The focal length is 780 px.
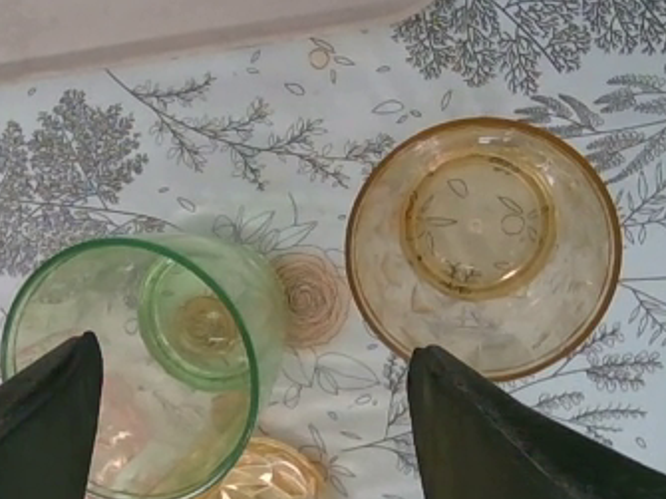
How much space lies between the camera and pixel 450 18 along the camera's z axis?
285mm

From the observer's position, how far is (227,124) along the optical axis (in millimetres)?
303

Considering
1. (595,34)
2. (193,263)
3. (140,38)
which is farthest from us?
(140,38)

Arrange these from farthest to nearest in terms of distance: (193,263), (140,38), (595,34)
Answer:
(140,38) > (595,34) > (193,263)

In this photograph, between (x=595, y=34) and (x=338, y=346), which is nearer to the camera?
(x=595, y=34)

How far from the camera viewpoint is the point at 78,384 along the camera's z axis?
0.128m

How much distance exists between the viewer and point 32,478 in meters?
0.103

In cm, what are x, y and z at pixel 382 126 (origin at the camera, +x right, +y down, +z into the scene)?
(1.8, -4.6, 29.4)

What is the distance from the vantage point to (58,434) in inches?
4.54

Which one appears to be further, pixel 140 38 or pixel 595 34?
pixel 140 38

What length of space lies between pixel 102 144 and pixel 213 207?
0.054m

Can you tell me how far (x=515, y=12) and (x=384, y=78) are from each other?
1.98 inches

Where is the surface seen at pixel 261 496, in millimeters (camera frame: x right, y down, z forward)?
(-24, 81, 255)

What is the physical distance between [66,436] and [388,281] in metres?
0.156

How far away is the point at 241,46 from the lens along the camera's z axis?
293 millimetres

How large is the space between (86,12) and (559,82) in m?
0.181

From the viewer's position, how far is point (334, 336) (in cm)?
30.8

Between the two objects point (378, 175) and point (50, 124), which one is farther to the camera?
point (50, 124)

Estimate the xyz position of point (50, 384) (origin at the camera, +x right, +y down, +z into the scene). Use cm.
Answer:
(-4.2, 2.0, 11.4)

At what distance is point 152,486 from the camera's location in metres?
0.241

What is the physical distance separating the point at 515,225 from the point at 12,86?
209 millimetres

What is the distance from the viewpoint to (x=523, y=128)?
21.2cm
